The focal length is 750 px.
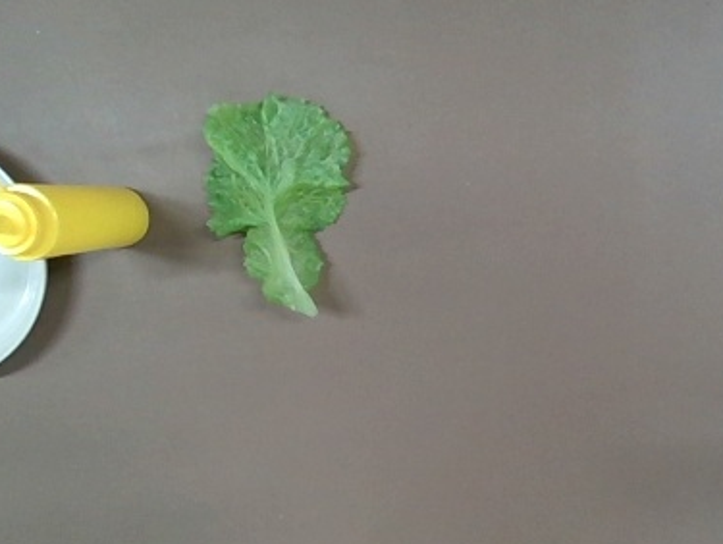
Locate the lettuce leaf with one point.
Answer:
(278, 195)

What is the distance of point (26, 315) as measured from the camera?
628mm

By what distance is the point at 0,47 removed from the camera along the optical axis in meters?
0.63

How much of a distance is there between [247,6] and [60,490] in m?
0.43

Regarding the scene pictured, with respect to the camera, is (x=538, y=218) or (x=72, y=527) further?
(x=72, y=527)

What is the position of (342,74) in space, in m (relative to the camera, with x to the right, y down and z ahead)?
(-0.013, -0.151, 0.589)

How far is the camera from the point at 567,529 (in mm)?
590

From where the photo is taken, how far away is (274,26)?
23.39 inches

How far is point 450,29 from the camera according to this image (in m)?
0.57

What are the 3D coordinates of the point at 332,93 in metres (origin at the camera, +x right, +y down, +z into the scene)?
(-0.021, -0.136, 0.592)

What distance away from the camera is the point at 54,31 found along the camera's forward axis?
24.44 inches

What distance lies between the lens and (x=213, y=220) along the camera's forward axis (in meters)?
0.60

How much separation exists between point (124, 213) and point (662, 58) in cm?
41.8

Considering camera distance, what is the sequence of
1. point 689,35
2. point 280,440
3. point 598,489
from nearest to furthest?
1. point 689,35
2. point 598,489
3. point 280,440

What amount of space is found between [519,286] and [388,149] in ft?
0.48

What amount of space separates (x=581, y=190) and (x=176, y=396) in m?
0.37

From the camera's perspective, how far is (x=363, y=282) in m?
0.60

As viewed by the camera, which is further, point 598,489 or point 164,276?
point 164,276
